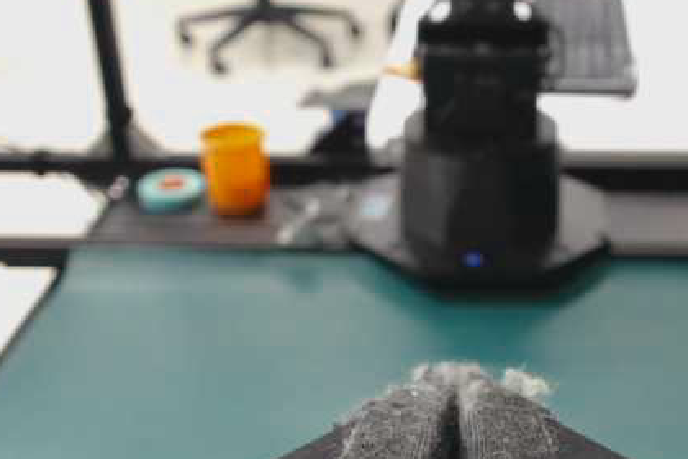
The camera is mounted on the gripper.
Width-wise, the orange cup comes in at 5.8 centimetres.
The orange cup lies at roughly 94.0 centimetres from the camera.
